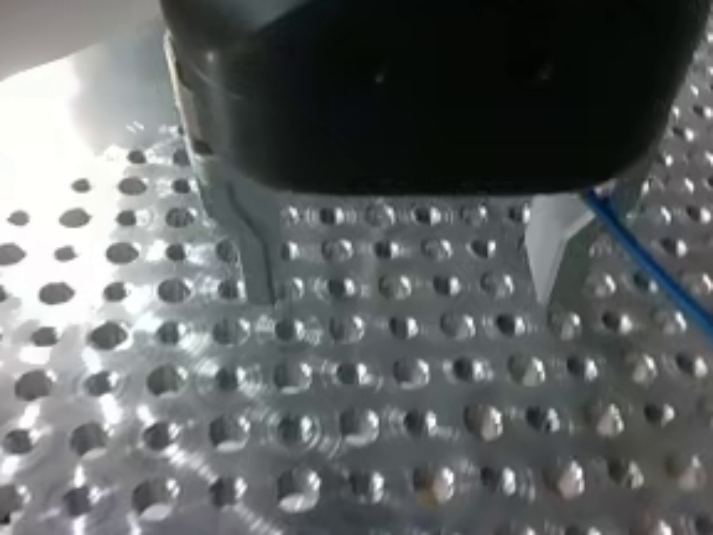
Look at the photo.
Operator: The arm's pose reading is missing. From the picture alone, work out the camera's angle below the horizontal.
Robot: 44°.
